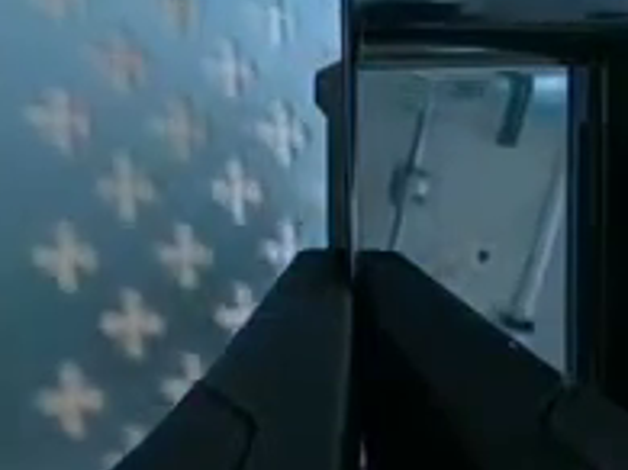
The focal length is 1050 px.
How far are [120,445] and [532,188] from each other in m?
0.058

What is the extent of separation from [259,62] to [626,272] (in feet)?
0.176

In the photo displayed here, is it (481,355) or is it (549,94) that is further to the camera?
(549,94)

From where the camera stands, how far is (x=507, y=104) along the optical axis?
12.9 cm

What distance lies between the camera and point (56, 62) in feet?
0.400

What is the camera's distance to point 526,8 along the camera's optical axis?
110mm

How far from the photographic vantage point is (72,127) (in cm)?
12.2

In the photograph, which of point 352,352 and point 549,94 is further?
point 549,94

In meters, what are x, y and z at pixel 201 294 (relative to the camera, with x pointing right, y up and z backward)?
(-0.014, -0.007, -0.131)

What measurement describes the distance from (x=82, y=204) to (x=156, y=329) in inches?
0.69

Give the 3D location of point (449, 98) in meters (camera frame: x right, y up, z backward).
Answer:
(0.016, 0.017, -0.126)

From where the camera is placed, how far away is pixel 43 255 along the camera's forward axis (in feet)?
0.390

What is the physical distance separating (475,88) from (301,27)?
0.030m

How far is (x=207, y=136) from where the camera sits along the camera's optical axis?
0.134 metres

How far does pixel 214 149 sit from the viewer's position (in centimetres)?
13.4

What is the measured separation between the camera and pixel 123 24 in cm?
12.8

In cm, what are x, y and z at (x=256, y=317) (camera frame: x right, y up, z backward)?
(-0.5, -0.7, -8.9)

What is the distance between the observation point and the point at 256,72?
0.139 metres
